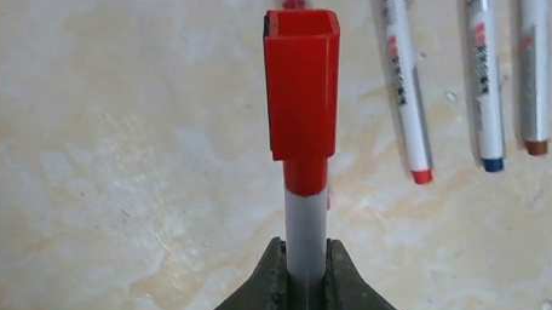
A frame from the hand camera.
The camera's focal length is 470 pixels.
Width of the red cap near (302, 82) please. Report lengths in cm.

1.1 centimetres

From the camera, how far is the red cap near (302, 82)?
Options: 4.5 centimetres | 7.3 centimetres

7.3 centimetres

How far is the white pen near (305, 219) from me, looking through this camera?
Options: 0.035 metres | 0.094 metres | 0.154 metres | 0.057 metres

0.094 metres

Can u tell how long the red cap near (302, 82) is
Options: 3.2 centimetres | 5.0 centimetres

3.2 centimetres

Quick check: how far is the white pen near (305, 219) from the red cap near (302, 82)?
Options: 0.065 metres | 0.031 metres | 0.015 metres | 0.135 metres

0.031 metres

